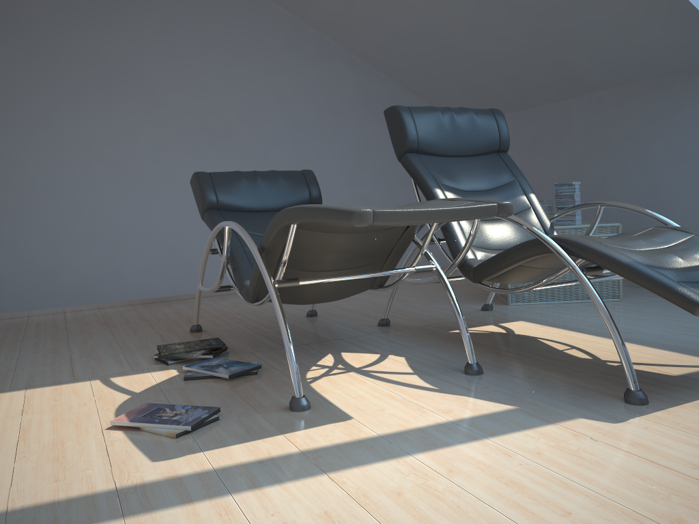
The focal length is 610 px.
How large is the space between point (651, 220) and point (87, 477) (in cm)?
411

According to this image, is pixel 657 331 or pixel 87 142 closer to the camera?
pixel 657 331

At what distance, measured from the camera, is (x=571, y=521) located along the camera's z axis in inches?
51.1

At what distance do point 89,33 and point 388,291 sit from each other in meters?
3.12

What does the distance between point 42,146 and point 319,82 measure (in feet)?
7.92

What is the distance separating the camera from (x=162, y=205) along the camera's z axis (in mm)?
5038

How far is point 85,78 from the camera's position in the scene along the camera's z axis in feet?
15.5

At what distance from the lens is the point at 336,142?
5.71m

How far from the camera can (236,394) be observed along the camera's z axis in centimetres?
235

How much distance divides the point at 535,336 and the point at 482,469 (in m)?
1.64

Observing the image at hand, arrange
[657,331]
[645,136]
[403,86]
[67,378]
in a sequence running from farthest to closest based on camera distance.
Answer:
[403,86]
[645,136]
[657,331]
[67,378]

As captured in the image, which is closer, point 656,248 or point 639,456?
point 639,456

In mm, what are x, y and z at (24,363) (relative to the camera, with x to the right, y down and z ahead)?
(-1644, 513, 3065)

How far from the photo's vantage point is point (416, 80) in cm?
573

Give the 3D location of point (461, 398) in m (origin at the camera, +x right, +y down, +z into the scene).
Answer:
(0.40, 0.49, 2.16)

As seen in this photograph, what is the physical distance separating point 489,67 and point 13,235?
13.0ft

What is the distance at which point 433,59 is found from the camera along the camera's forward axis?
17.1 feet

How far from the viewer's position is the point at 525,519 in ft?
4.32

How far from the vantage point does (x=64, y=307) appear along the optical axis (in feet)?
15.6

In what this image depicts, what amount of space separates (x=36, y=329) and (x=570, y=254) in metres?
3.46

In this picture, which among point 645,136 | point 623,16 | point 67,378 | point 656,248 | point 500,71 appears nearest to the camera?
point 656,248

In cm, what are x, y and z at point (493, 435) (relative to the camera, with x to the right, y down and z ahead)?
(43, 52, 180)

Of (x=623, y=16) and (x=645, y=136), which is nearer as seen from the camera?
(x=623, y=16)
